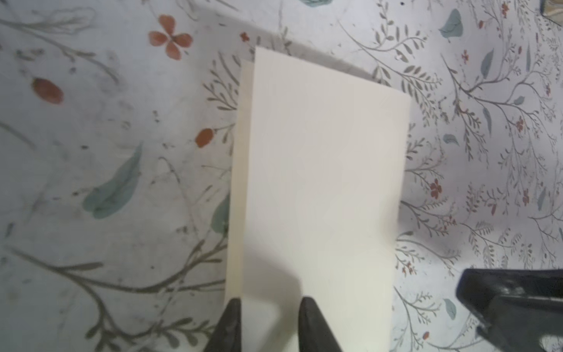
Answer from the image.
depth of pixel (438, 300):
20.6 centimetres
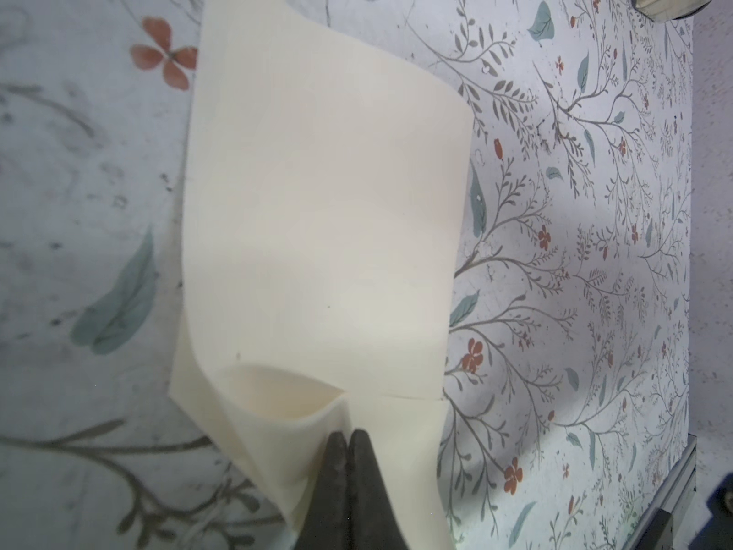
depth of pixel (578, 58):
21.6 centimetres
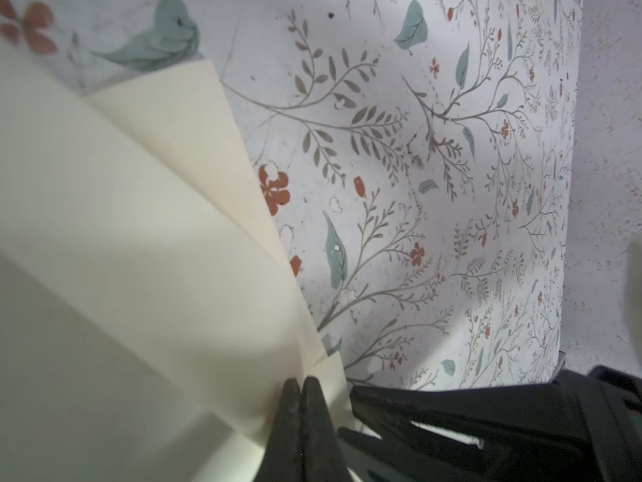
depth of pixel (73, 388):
6.2 centimetres
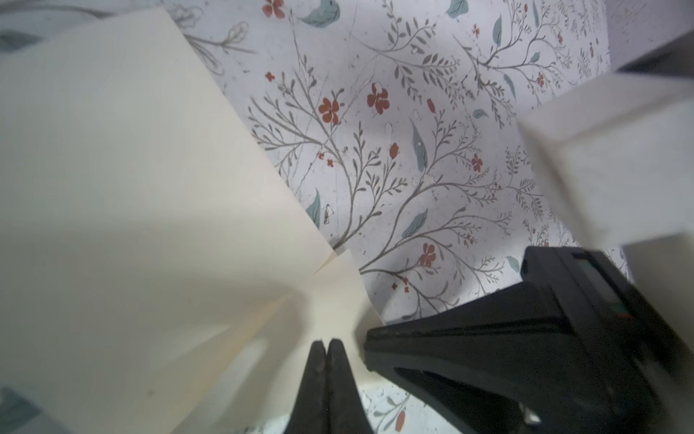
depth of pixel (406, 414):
14.4 centimetres
